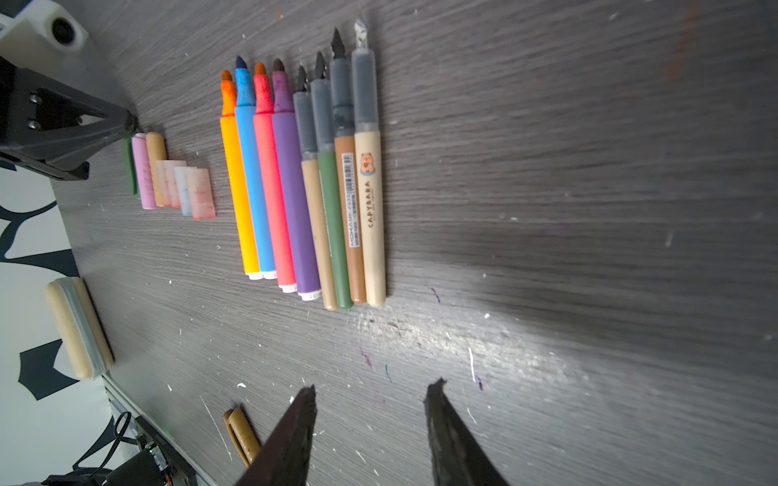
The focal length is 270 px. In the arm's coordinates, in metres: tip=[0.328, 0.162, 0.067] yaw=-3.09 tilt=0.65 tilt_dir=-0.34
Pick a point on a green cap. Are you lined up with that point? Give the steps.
Green cap: at (131, 168)
Spot straight below the gripper: (430, 332)
Error right in the picture ≈ -0.288 m
Error up in the picture ≈ 0.080 m
Picture right, in the arm's axes = (cos(yaw), sin(yaw)) = (cos(-3.09), sin(-3.09)) = (-0.999, -0.052)
Picture up, in the arm's axes = (-sin(yaw), cos(yaw)) = (0.052, -0.999)
Move = error right · picture right + error up · picture up = -0.288 · (-0.999, -0.052) + 0.080 · (0.052, -0.999) = (0.292, -0.065) m
Target = tip + move = (0.328, 0.162) + (0.292, -0.065) = (0.620, 0.097) m
Length of the move = √(0.292² + (-0.065)²) = 0.299 m
Lined up (within 0.02 m)? 0.299 ≥ 0.02, so no
